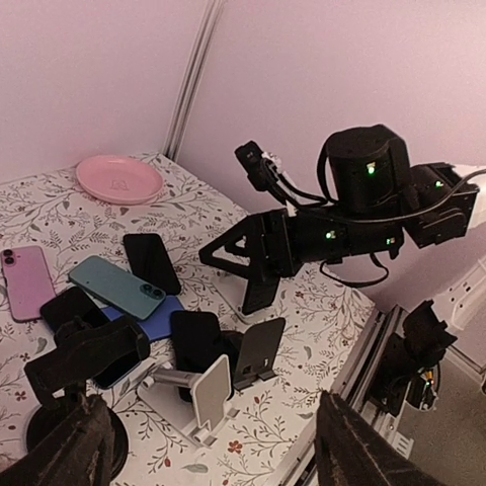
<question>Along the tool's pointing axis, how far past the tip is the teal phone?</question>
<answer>~36.6 centimetres</answer>
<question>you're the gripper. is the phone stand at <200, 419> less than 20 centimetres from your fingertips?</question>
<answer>no</answer>
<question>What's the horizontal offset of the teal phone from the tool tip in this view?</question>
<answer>17.3 centimetres to the left</answer>
